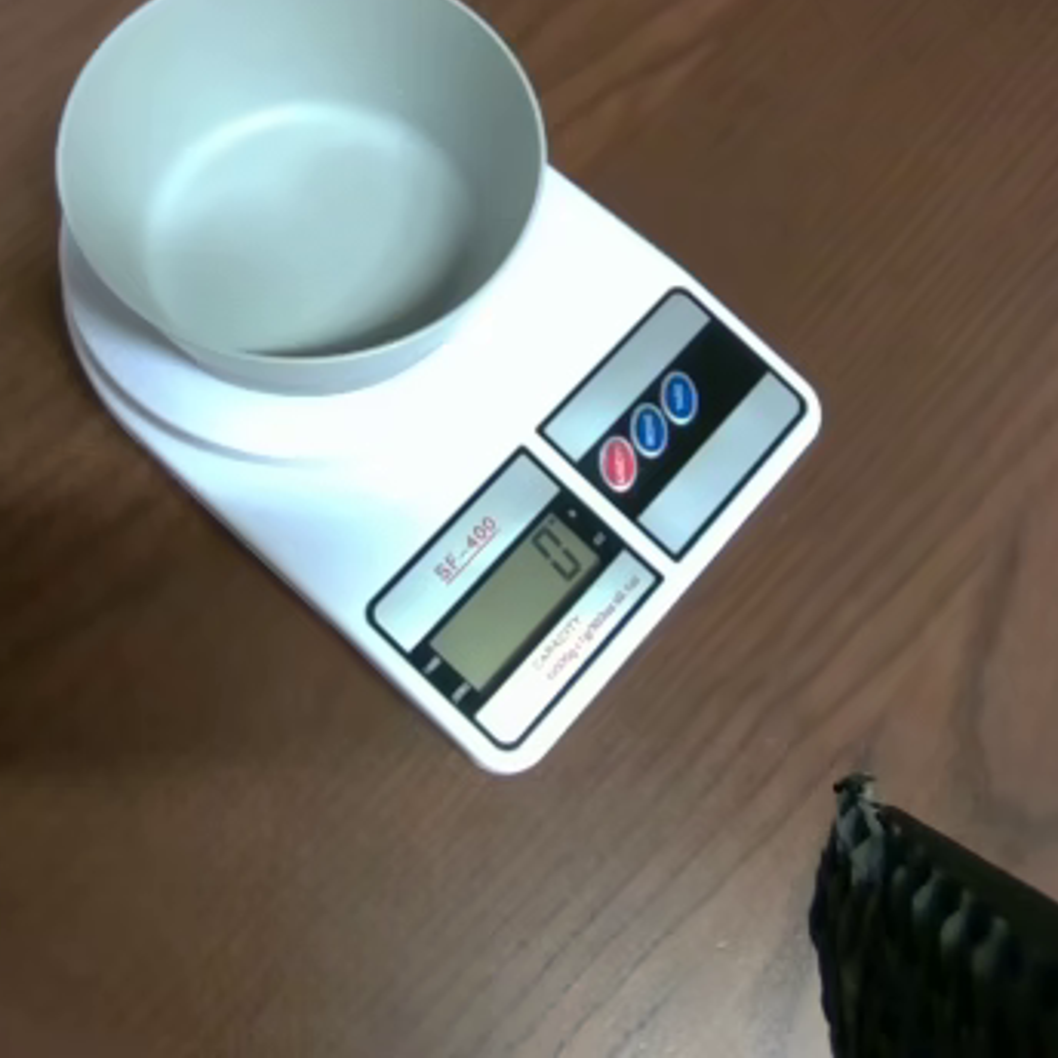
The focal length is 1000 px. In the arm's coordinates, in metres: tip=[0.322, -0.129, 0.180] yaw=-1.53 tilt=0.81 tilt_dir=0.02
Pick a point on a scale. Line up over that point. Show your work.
Scale: at (493, 502)
Going straight down, the gripper lands at: (384, 872)
Error right in the picture ≈ 0.029 m
Error up in the picture ≈ 0.098 m
Picture right, in the arm's axes = (cos(yaw), sin(yaw)) = (cos(-1.53), sin(-1.53)) = (0.041, -0.999)
Picture up, in the arm's axes = (-sin(yaw), cos(yaw)) = (0.999, 0.041)
Move = error right × picture right + error up × picture up = 0.029 × (0.041, -0.999) + 0.098 × (0.999, 0.041) = (0.099, -0.025) m
Goal = tip + move = (0.322, -0.129) + (0.099, -0.025) = (0.421, -0.154) m
Distance to move = √(0.099² + (-0.025)²) = 0.102 m
Already lined up (within 0.02 m)? 0.102 ≥ 0.02, so no
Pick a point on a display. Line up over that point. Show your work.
Display: at (548, 567)
Going straight down, the gripper lands at: (384, 872)
Error right in the picture ≈ 0.045 m
Error up in the picture ≈ 0.080 m
Picture right, in the arm's axes = (cos(yaw), sin(yaw)) = (cos(-1.53), sin(-1.53)) = (0.041, -0.999)
Picture up, in the arm's axes = (-sin(yaw), cos(yaw)) = (0.999, 0.041)
Move = error right × picture right + error up × picture up = 0.045 × (0.041, -0.999) + 0.080 × (0.999, 0.041) = (0.082, -0.042) m
Goal = tip + move = (0.322, -0.129) + (0.082, -0.042) = (0.404, -0.171) m
Distance to move = √(0.082² + (-0.042)²) = 0.092 m
Already lined up (within 0.02 m)? 0.092 ≥ 0.02, so no
